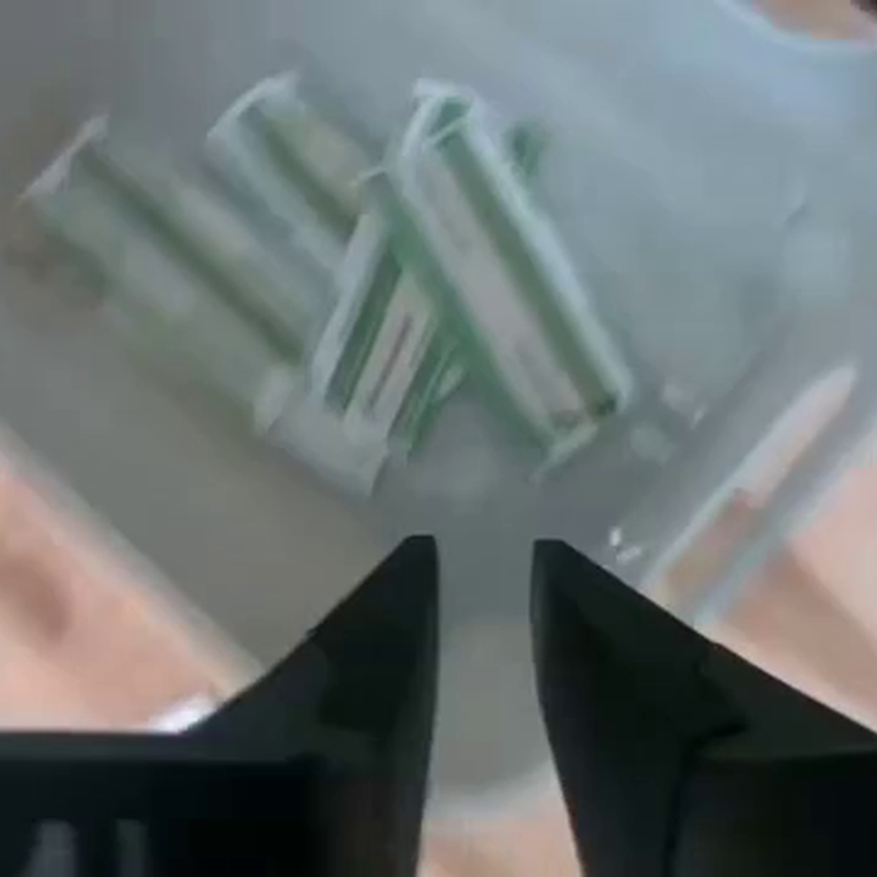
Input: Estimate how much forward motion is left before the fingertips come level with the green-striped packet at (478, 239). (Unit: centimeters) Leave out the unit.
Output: 10.0
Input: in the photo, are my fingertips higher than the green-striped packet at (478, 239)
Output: no
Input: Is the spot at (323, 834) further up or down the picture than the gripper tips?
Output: down
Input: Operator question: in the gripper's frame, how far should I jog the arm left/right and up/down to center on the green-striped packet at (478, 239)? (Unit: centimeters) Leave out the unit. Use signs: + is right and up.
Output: (0.2, 3.7)
